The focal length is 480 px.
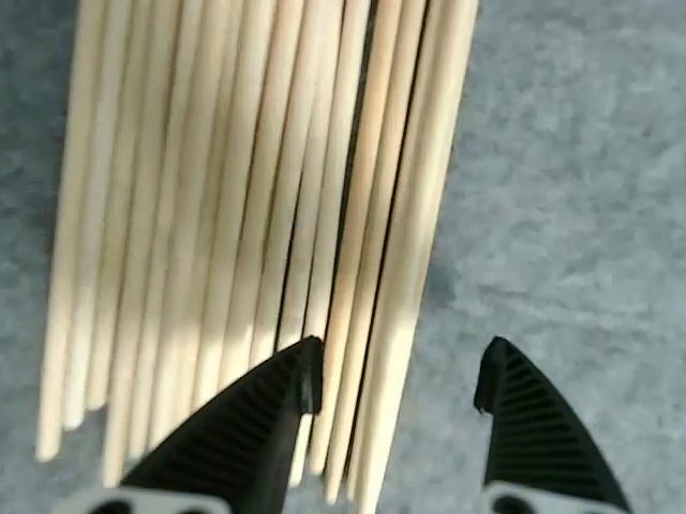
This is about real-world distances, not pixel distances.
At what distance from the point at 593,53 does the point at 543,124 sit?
22 mm

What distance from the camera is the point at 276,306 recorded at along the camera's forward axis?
5.10 inches

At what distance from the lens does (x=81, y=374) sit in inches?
4.89

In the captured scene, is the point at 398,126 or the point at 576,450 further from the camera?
the point at 398,126

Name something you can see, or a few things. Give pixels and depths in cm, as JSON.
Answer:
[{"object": "chopsticks", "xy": [258, 214], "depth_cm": 12.4}]

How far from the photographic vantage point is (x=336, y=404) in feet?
0.45

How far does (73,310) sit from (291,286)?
5.4 centimetres

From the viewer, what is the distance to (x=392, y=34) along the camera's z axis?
0.12m

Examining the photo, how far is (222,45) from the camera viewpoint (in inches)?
4.57

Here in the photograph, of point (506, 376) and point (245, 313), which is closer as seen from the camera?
point (506, 376)

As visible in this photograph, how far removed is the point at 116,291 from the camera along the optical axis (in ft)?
0.41

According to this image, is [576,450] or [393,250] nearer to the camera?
[576,450]

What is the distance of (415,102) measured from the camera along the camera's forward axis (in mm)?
120

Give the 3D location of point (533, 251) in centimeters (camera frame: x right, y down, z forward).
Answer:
(5.0, -0.2, 13.6)

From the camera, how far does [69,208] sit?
0.12 meters

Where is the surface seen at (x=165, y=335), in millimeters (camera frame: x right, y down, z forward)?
(-49, 20, 125)

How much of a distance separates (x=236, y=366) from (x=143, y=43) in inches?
3.28

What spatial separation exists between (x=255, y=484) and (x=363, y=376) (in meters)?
0.06
